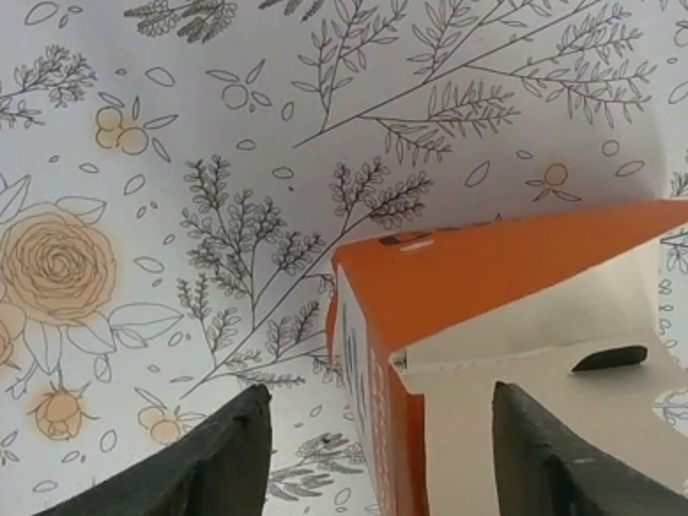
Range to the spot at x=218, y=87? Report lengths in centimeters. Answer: 23.5 centimeters.
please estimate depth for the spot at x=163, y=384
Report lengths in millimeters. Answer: 258 millimeters.
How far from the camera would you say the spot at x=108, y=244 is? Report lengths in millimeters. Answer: 244 millimeters.
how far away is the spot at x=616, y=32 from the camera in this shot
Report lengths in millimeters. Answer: 242 millimeters.
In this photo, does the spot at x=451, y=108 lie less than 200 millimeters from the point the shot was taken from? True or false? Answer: False.
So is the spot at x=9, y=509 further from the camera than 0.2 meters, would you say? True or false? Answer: True.
